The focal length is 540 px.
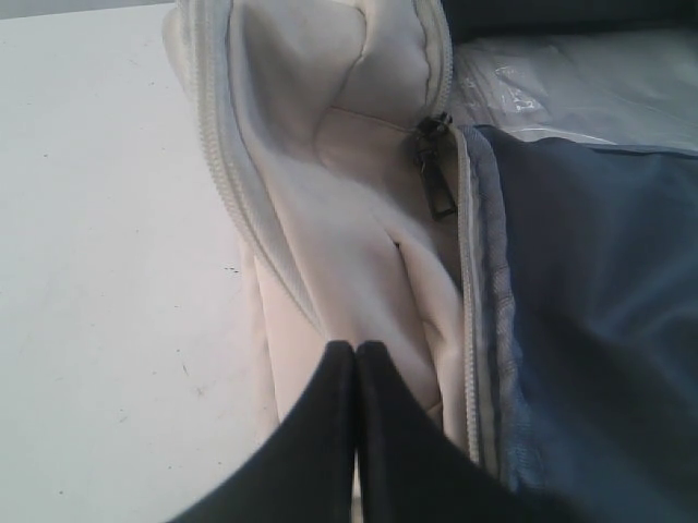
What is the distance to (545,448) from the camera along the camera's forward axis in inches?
5.36

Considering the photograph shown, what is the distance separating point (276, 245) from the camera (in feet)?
0.464

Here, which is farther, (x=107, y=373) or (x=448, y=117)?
(x=107, y=373)

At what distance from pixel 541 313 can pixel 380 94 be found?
0.086 meters

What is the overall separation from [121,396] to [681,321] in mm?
228

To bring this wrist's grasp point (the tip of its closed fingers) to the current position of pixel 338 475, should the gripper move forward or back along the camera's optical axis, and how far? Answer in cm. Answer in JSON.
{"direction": "back", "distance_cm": 5.1}

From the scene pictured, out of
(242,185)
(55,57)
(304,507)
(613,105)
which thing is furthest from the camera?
(55,57)

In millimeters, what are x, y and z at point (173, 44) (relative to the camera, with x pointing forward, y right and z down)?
(151, -48, -54)

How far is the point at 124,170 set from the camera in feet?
1.255

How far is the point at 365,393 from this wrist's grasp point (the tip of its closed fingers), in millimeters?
29

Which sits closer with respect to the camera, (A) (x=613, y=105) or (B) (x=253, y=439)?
(B) (x=253, y=439)

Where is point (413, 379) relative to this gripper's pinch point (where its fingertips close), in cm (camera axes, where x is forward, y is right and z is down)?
(2.8, 1.7, 0.7)

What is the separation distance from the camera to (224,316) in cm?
28.2

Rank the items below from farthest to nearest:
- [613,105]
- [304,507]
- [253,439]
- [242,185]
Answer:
[613,105], [253,439], [242,185], [304,507]

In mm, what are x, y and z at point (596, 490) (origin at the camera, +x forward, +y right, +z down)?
(134, 61, 63)

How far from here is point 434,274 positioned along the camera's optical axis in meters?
0.154

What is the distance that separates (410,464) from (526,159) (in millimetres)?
146

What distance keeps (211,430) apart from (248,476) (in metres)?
0.182

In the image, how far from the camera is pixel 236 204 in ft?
0.458

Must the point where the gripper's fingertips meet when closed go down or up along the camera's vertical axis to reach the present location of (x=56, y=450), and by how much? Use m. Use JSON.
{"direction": "down", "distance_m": 0.060}

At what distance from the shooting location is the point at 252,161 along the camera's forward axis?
0.142 m

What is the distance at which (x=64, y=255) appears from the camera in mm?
320

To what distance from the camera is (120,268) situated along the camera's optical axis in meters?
0.310

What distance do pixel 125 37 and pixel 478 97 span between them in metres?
0.407

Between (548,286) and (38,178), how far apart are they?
35.3cm

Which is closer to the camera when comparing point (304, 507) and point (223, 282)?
point (304, 507)

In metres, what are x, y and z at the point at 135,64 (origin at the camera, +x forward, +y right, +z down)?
(0.515, -0.201, -0.164)
